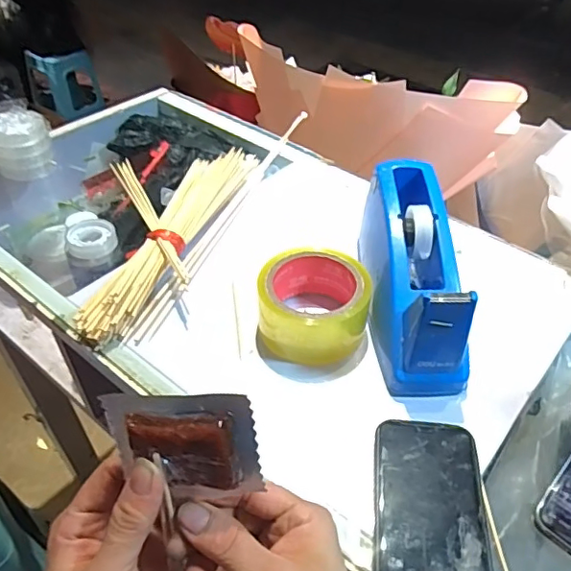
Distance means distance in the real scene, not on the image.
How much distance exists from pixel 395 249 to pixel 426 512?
0.217 meters

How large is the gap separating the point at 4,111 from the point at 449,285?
0.568 m

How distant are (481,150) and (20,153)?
2.524ft

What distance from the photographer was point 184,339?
50.8cm

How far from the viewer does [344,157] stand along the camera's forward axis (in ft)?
3.143

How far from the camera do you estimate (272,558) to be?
0.246 m

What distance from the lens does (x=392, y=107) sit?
0.862 meters

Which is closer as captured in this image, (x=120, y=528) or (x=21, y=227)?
(x=120, y=528)

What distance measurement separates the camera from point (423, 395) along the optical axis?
449 mm

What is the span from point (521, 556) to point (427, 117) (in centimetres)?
67.1

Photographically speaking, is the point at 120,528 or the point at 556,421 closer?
the point at 120,528

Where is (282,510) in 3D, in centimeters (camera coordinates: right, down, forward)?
(-0.1, 11.6, 27.4)

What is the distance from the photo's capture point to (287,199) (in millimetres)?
664

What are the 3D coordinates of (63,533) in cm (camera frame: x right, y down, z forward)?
(-10.5, 11.8, 25.7)

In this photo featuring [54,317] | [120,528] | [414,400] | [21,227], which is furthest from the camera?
[21,227]

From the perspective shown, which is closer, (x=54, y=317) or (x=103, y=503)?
(x=103, y=503)

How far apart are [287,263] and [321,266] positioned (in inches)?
1.45

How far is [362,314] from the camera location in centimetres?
47.2

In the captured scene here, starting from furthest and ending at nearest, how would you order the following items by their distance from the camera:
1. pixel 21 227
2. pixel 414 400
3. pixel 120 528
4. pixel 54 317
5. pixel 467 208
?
1. pixel 467 208
2. pixel 21 227
3. pixel 54 317
4. pixel 414 400
5. pixel 120 528

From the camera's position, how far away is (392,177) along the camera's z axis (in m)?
0.514

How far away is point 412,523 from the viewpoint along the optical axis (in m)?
0.358

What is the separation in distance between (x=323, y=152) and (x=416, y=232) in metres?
0.529

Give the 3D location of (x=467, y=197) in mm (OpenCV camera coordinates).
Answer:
(415, -200, 1205)
